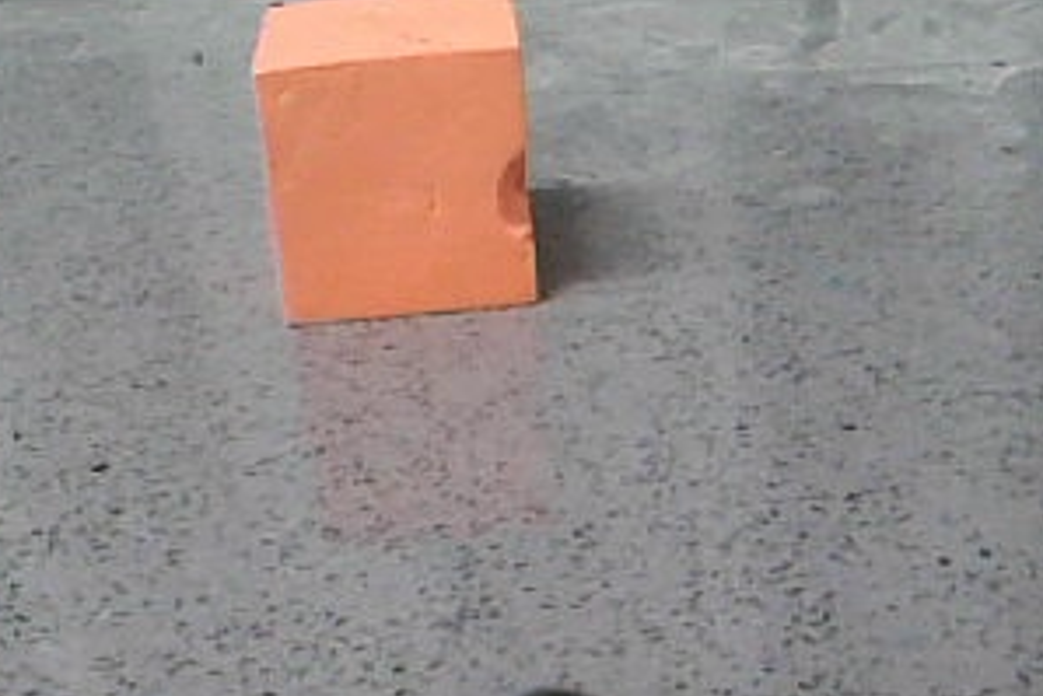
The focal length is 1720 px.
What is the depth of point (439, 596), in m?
0.295
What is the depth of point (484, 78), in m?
0.378
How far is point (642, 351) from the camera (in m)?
0.376
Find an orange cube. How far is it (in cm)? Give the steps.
Location: (393, 120)
Endpoints: (271, 163), (526, 141)
Span in pixels = √((526 - 271)² + (163 - 141)²) = 256 px
Actual span ≈ 5.7 cm
Distance from the camera = focal length · actual span / span in pixels = 1720 · 5.7 / 256 = 38.3 cm
